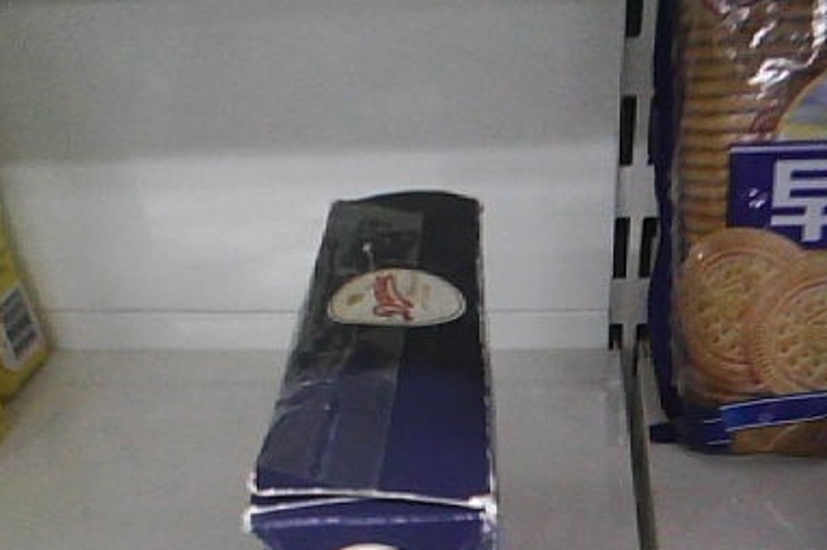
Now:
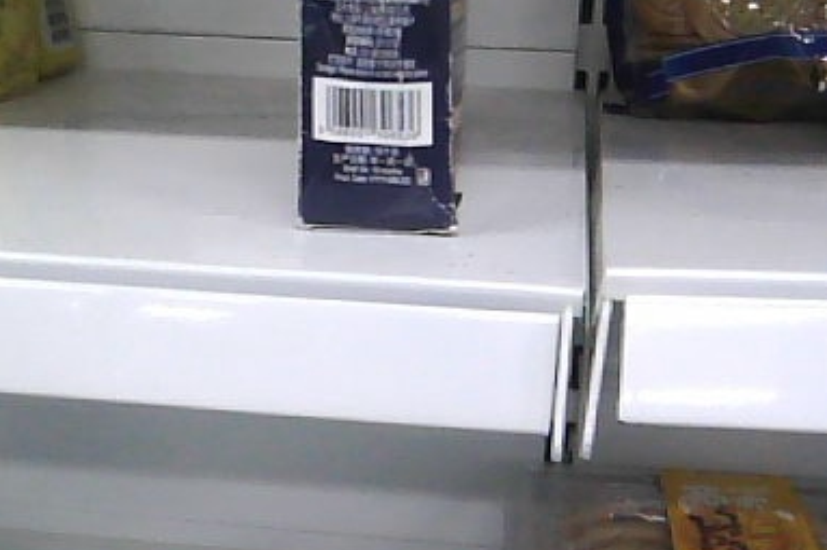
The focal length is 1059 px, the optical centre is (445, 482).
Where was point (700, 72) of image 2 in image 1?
[767, 423]
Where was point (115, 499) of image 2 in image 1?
out of view
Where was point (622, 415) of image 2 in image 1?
out of view
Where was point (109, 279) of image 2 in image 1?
out of view
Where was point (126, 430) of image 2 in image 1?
out of view
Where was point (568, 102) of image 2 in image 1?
[606, 389]
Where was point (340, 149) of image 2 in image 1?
out of view
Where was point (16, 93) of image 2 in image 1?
out of view
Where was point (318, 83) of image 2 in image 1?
out of view
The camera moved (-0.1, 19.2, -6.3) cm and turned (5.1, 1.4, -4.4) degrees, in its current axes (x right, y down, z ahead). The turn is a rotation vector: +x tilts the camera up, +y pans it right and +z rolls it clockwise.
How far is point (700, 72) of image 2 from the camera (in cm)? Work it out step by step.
Match in image 1: (767, 423)
Lens distortion: small
Corrected for the turn = (767, 423) rotated by (-5.1, -1.4, 4.4) degrees = (739, 541)
Parallax in y = 541 − 72 = 469 px
Pixels from centre = 541 − 482 = 59 px
Depth = (focal length × move down − pixels from centre × move ahead) ÷ parallax = (1059 × 19.2 − 59 × (-6.3)) ÷ 469 = (20332.8 − (-371.7)) ÷ 469 = 20704.5 ÷ 469 = 44.1 cm
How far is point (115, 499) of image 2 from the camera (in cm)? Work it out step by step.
Match in image 1: out of view, so can't triangulate
Estimated depth ≈ 70.4 cm
